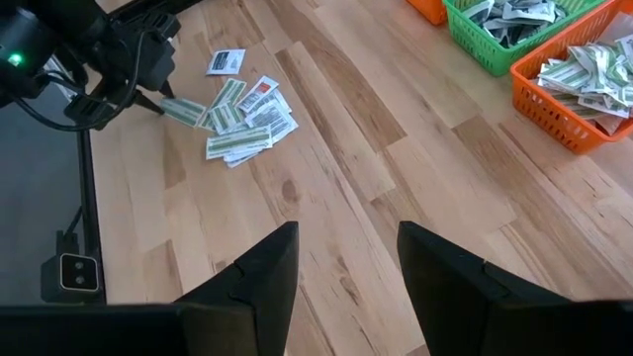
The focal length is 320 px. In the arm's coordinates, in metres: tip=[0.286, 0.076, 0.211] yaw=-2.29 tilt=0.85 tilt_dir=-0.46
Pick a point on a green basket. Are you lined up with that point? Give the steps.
Green basket: at (496, 57)
Going straight down, the gripper lands at: (398, 296)
Offset right in the picture ≈ 0.131 m
Offset up in the picture ≈ 0.240 m
Picture right, in the arm's axes = (cos(yaw), sin(yaw)) = (cos(-2.29), sin(-2.29)) = (-0.659, -0.752)
Picture up, in the arm's axes = (-sin(yaw), cos(yaw)) = (0.752, -0.659)
Move = offset right × picture right + offset up × picture up = 0.131 × (-0.659, -0.752) + 0.240 × (0.752, -0.659) = (0.094, -0.257) m
Target = tip + move = (0.286, 0.076) + (0.094, -0.257) = (0.380, -0.181) m
Length of the move = √(0.094² + (-0.257)²) = 0.274 m
Lined up (within 0.02 m)? 0.274 ≥ 0.02, so no
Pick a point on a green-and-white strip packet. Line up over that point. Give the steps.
Green-and-white strip packet: at (247, 139)
Going straight down, the gripper lands at: (398, 296)
Offset right in the picture ≈ -0.171 m
Offset up in the picture ≈ 0.195 m
Picture right, in the arm's axes = (cos(yaw), sin(yaw)) = (cos(-2.29), sin(-2.29)) = (-0.659, -0.752)
Picture up, in the arm's axes = (-sin(yaw), cos(yaw)) = (0.752, -0.659)
Move = offset right × picture right + offset up × picture up = -0.171 × (-0.659, -0.752) + 0.195 × (0.752, -0.659) = (0.259, 0.000) m
Target = tip + move = (0.286, 0.076) + (0.259, 0.000) = (0.545, 0.076) m
Length of the move = √(0.259² + 0.000²) = 0.259 m
Already lined up (within 0.02 m)? 0.259 ≥ 0.02, so no
